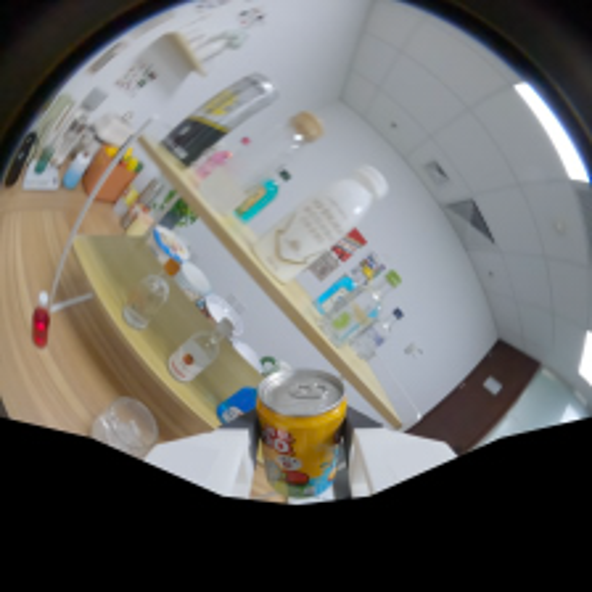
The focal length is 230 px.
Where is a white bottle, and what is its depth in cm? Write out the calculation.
Position in the image: (299, 236)
Edges: (307, 201), (338, 238)
Span in the image = √((338 - 307)² + (238 - 201)²) = 48 px
True span ≈ 4.4 cm
Depth = focal length × true span / span in the image = 230 × 4.4 / 48 = 21.1 cm
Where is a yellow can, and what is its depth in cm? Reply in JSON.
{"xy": [299, 413], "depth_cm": 9.3}
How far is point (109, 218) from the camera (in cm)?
53.0
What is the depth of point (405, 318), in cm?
212.0
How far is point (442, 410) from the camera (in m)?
2.210
